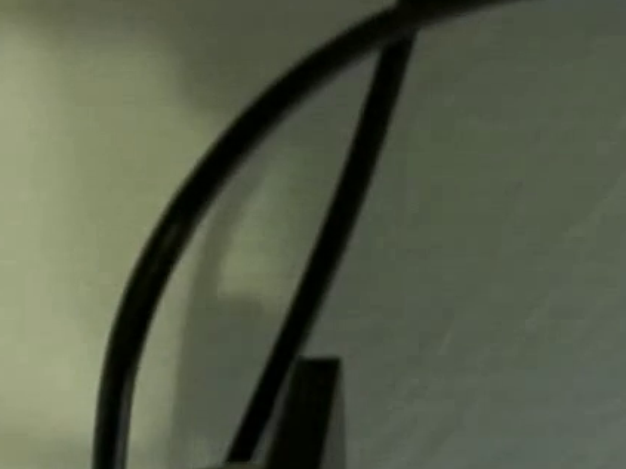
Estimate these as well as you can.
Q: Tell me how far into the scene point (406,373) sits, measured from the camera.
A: approximately 22.6cm
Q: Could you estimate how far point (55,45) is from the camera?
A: approximately 21.5cm
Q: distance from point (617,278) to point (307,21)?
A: approximately 8.3cm
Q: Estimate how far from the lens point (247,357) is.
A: approximately 22.4cm
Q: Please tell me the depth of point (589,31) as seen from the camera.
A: approximately 20.7cm
